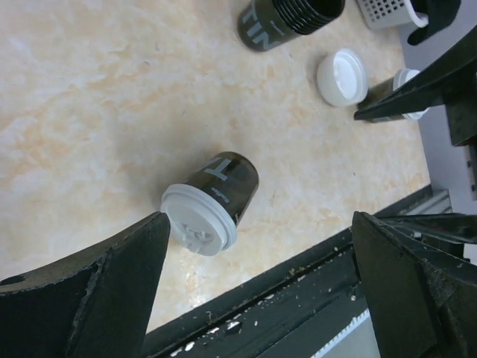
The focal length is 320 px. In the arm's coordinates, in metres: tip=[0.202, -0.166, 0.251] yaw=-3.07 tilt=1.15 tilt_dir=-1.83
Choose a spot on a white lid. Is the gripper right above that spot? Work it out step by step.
White lid: at (202, 224)
Going straight down, the gripper lands at: (124, 228)
Error right in the picture ≈ 0.056 m
Error up in the picture ≈ 0.005 m
Picture right, in the arm's axes = (cos(yaw), sin(yaw)) = (cos(-3.07), sin(-3.07)) = (-0.997, -0.072)
Picture up, in the arm's axes = (-sin(yaw), cos(yaw)) = (0.072, -0.997)
Move = error right × picture right + error up × picture up = 0.056 × (-0.997, -0.072) + 0.005 × (0.072, -0.997) = (-0.055, -0.009) m
New position = tip + move = (0.202, -0.166) + (-0.055, -0.009) = (0.147, -0.175) m
Distance to move = √((-0.055)² + (-0.009)²) = 0.056 m
Lined up (within 0.02 m)? 0.056 ≥ 0.02, so no
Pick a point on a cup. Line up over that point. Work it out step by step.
Cup: at (206, 201)
Going straight down, the gripper lands at: (124, 228)
Error right in the picture ≈ 0.053 m
Error up in the picture ≈ 0.025 m
Picture right, in the arm's axes = (cos(yaw), sin(yaw)) = (cos(-3.07), sin(-3.07)) = (-0.997, -0.072)
Picture up, in the arm's axes = (-sin(yaw), cos(yaw)) = (0.072, -0.997)
Move = error right × picture right + error up × picture up = 0.053 × (-0.997, -0.072) + 0.025 × (0.072, -0.997) = (-0.051, -0.029) m
New position = tip + move = (0.202, -0.166) + (-0.051, -0.029) = (0.151, -0.195) m
Distance to move = √((-0.051)² + (-0.029)²) = 0.059 m
Lined up already (within 0.02 m)? 0.059 ≥ 0.02, so no
